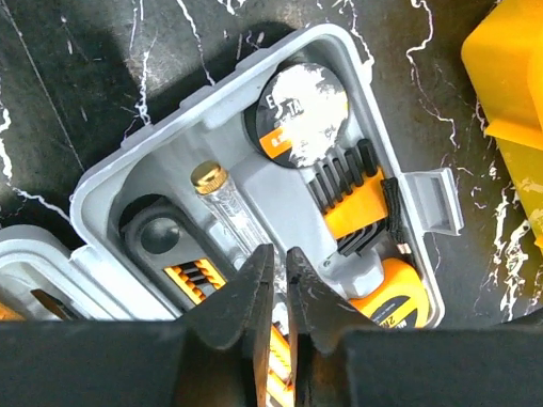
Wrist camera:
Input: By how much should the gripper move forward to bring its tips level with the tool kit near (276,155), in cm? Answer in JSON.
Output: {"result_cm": 4.1}
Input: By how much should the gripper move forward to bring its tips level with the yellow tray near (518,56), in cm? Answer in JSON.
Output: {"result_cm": 8.5}
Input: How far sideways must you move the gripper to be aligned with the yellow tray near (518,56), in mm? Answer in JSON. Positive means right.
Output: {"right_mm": 105}
